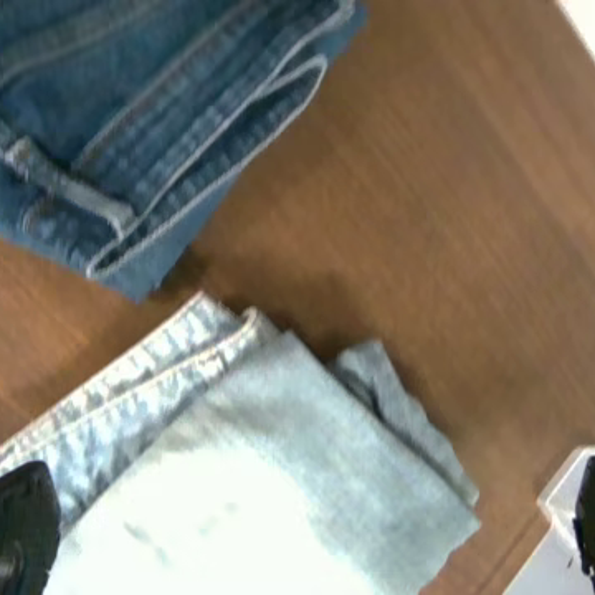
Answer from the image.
Compute the left/right, up/down and forward/back components of the move to the garment at pixel (x=73, y=116), in the hand frame. Measure in centimetres.
=> left 11.6 cm / up 3.9 cm / forward 19.0 cm
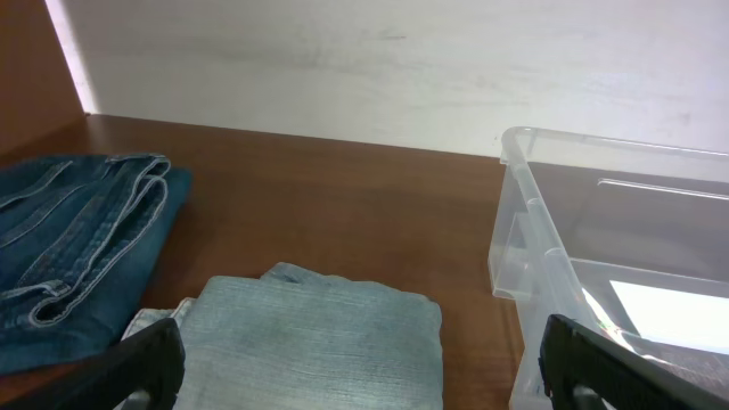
Compute the left/right, up/down and forward/back components of the move to the garment at pixel (x=308, y=341), in the hand frame. Measure in centimetres.
=> left 3.7 cm / down 11.2 cm / forward 10.6 cm
